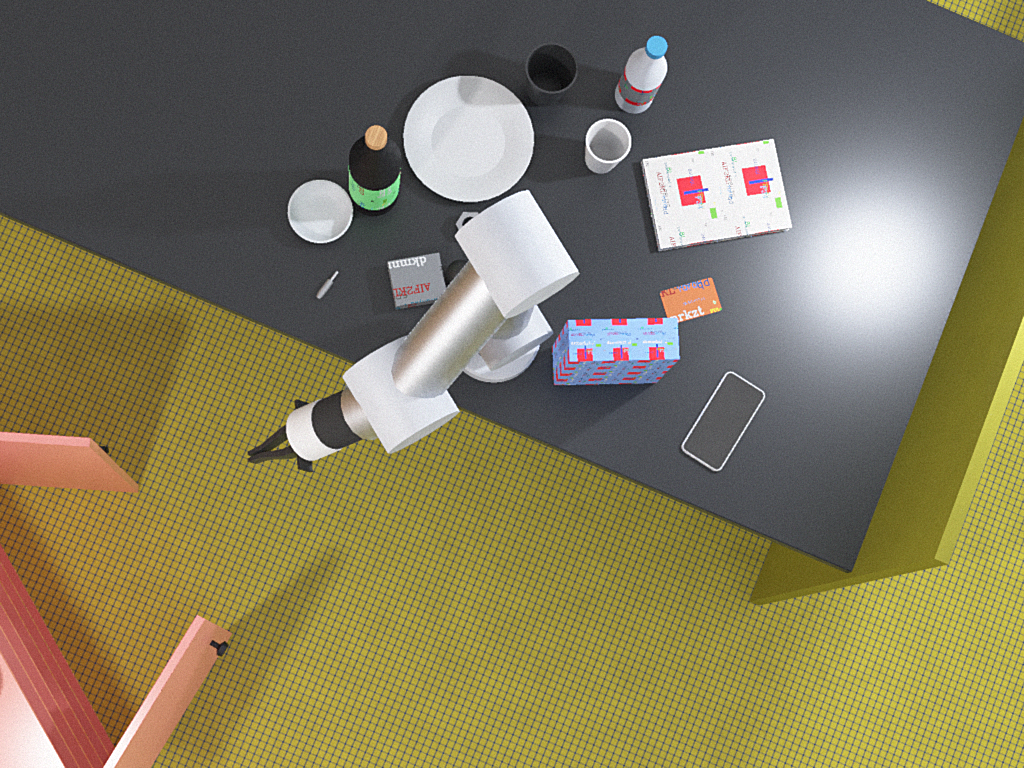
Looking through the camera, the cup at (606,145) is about 2.96 m away.
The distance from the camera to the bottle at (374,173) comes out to 2.71 m.
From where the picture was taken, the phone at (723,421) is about 2.90 m away.
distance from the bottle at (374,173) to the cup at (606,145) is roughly 0.43 m
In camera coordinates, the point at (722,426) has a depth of 2.90 m.
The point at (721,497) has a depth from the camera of 2.89 m.
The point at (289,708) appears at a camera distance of 3.51 m.
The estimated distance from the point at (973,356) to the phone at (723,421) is 0.40 m.
